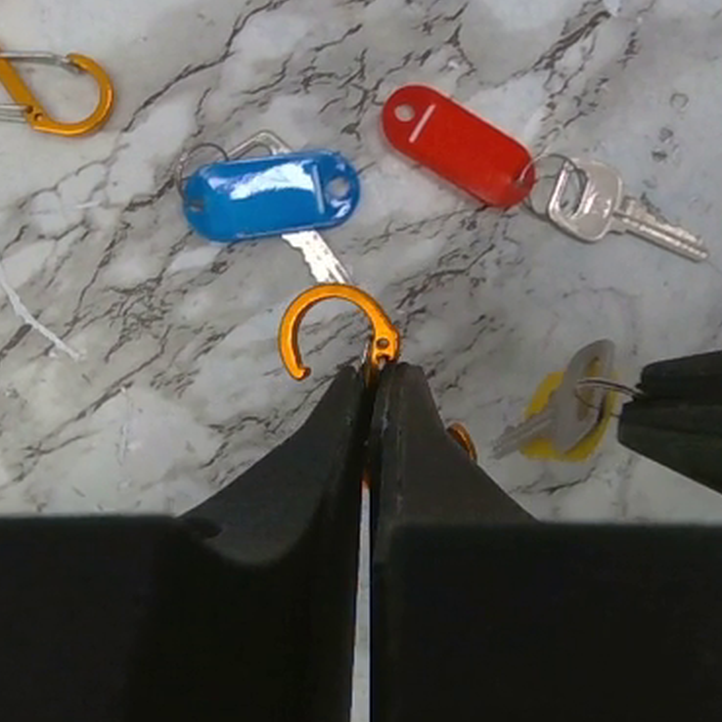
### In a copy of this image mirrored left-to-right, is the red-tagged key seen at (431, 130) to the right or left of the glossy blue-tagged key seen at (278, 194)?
left

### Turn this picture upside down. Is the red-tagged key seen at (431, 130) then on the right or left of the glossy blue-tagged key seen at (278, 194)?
left

